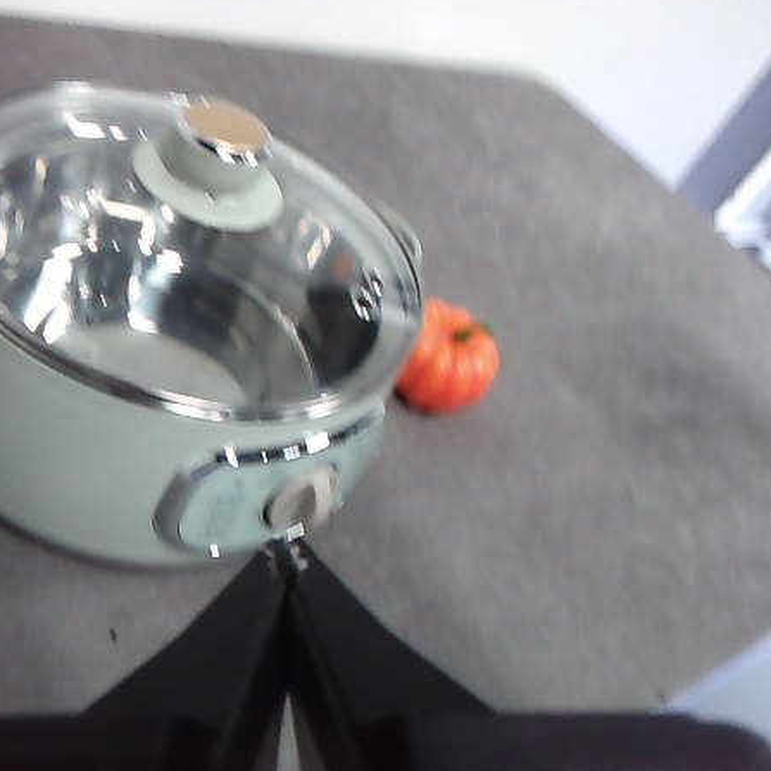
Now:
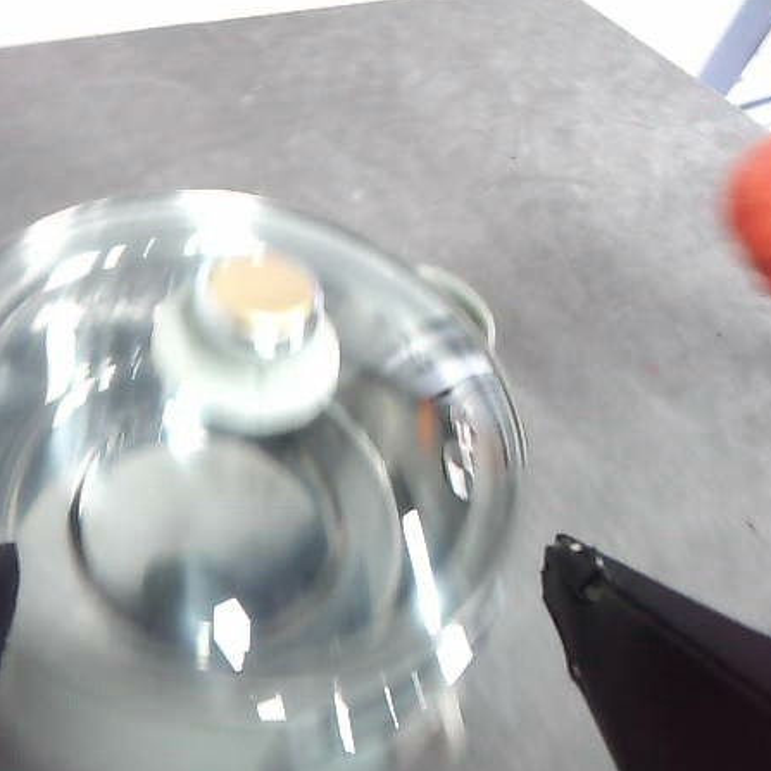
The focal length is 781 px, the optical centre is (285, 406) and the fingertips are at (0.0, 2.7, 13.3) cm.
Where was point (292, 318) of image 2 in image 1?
[246, 148]
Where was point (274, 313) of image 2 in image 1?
[233, 143]
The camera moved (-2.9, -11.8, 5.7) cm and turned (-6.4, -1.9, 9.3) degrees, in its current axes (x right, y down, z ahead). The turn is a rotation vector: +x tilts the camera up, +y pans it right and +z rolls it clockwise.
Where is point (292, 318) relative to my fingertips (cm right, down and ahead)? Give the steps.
Same point in image 1: (246, 148)
Lens distortion: small
With the camera's turn undone = (246, 148) rotated by (6.4, 1.9, -9.3) degrees = (221, 56)
Shift in y = 56 - 318 = -262 px
Pixels from centre = 56 - 406 = -350 px
Depth = (focal length · move down - pixels from centre · move ahead) / shift = (781 · (-11.8) - (-350) · 5.7) / (-262) = (-9215.8 - (-1995)) / (-262) = -7220.8 / (-262) = 27.6 cm
Right of the camera = (x - centre x) · depth / focal length = (292 - 285) · 27.6 / 781 = 0.2 cm
Down from the camera = (y - centre y) · depth / focal length = (318 - 406) · 27.6 / 781 = -3.1 cm
Offset = (right, down, depth) - fingertips = (0.2, -3.1, 27.6) - (0.0, 2.7, 13.3) = (0.2, -5.8, 14.3) cm
Would the fingertips close on that exact spot? no
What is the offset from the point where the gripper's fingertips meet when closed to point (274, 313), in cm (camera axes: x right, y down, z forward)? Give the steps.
Same point in image 1: (233, 143)
Lens distortion: small
With the camera's turn undone = (233, 143) rotated by (6.4, 1.9, -9.3) degrees = (206, 53)
Shift in y = 53 - 313 = -260 px
Pixels from centre = 53 - 406 = -353 px
Depth = (focal length · move down - pixels from centre · move ahead) / shift = (781 · (-11.8) - (-353) · 5.7) / (-260) = (-9215.8 - (-2012.1)) / (-260) = -7203.7 / (-260) = 27.7 cm
Right of the camera = (x - centre x) · depth / focal length = (274 - 285) · 27.7 / 781 = -0.4 cm
Down from the camera = (y - centre y) · depth / focal length = (313 - 406) · 27.7 / 781 = -3.3 cm
Offset = (right, down, depth) - fingertips = (-0.4, -3.3, 27.7) - (0.0, 2.7, 13.3) = (-0.4, -6.0, 14.4) cm
Would the fingertips close on that exact spot? no
